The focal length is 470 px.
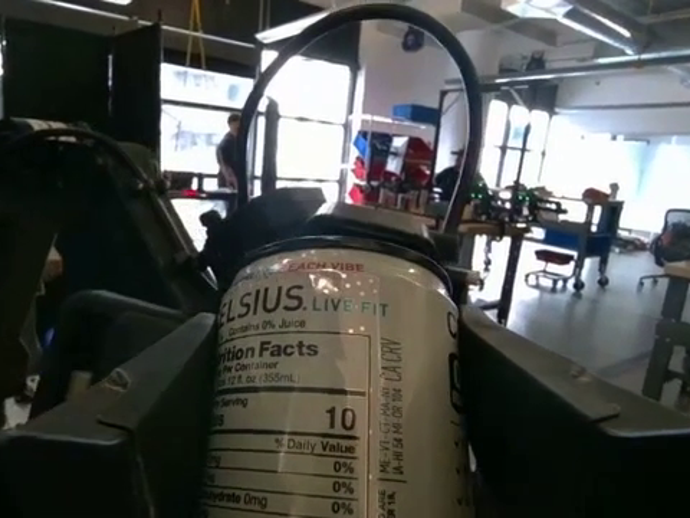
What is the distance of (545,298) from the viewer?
4.652 metres

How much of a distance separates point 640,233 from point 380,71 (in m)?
2.833

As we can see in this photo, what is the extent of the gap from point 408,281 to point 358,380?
21mm

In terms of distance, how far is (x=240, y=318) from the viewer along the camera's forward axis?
8.6cm

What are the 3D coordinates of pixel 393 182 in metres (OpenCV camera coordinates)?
(0.365, -0.602, 3.720)

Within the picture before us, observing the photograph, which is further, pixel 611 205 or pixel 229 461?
pixel 611 205

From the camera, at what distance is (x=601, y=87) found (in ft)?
15.705

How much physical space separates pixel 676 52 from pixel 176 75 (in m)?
4.068

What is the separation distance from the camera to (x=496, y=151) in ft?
15.942

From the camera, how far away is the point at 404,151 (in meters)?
3.795

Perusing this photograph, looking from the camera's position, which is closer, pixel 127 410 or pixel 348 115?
pixel 127 410

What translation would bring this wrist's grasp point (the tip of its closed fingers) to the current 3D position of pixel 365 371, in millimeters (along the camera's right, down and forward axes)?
(4, 1, -30)

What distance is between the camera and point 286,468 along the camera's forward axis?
74 millimetres

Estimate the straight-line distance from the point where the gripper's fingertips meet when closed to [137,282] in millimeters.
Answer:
222

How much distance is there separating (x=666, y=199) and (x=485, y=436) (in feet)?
17.141

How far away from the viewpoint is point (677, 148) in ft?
14.443

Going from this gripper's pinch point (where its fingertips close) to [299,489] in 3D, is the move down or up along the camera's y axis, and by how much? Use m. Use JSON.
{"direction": "down", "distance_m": 0.018}

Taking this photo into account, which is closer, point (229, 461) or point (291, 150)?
point (229, 461)

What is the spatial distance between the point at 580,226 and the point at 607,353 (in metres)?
1.133

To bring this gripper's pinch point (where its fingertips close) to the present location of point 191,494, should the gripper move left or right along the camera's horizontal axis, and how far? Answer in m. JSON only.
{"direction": "left", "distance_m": 0.026}

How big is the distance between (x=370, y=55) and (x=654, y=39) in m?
2.350

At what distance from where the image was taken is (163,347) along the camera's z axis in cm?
8.2

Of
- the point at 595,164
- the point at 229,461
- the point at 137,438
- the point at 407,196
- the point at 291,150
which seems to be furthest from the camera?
the point at 595,164

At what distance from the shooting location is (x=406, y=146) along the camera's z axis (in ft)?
12.465

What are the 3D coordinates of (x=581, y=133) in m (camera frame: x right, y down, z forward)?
(2.338, -1.255, 4.887)

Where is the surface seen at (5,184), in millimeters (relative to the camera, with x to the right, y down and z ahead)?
(-243, -53, 309)

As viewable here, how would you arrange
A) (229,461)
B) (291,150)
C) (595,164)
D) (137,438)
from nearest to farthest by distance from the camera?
(137,438), (229,461), (291,150), (595,164)
